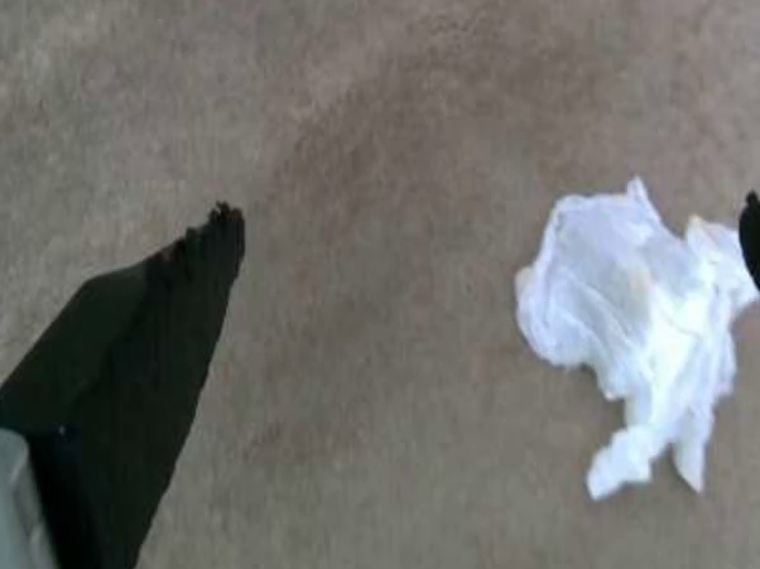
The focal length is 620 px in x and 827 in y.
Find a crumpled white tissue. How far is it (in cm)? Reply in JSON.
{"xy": [635, 333], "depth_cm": 26.2}
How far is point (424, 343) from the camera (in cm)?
28.3
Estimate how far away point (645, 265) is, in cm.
26.8
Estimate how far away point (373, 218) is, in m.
0.303
